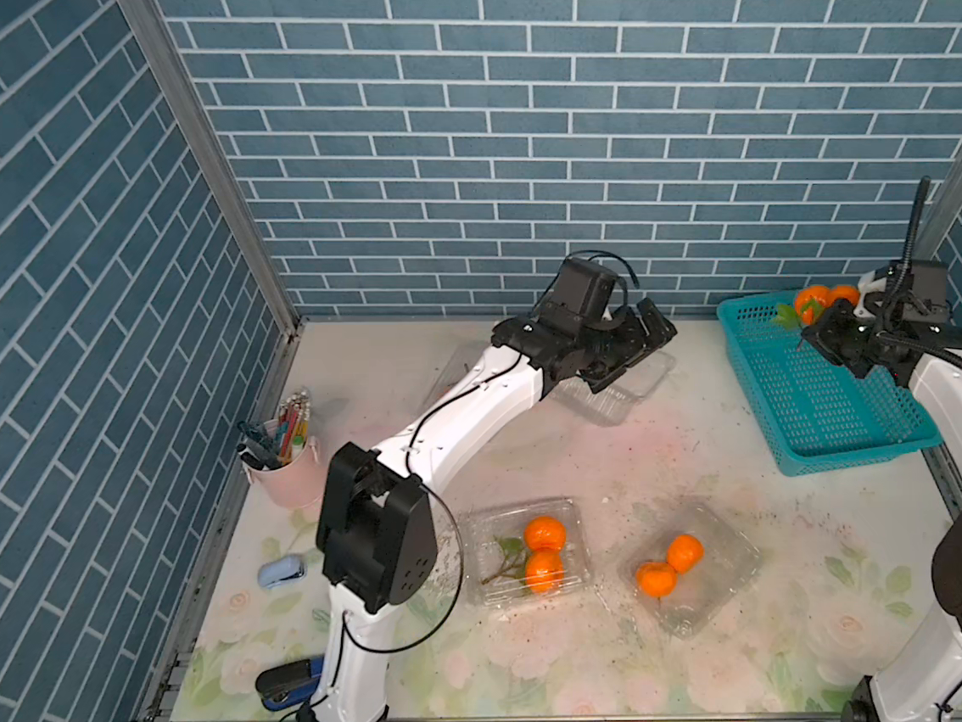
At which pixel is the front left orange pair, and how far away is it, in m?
(536, 558), 0.872 m
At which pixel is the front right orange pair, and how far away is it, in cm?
(685, 553), 88.2 cm
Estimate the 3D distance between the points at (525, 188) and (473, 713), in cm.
78.4
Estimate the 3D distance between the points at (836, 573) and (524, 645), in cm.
46.5
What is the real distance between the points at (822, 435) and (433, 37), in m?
0.866
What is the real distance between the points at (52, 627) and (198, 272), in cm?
52.5
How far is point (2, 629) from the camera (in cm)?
62.2
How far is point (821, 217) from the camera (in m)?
1.096
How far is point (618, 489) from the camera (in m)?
1.000
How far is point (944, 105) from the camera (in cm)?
94.5
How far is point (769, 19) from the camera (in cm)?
84.7
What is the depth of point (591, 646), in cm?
84.7
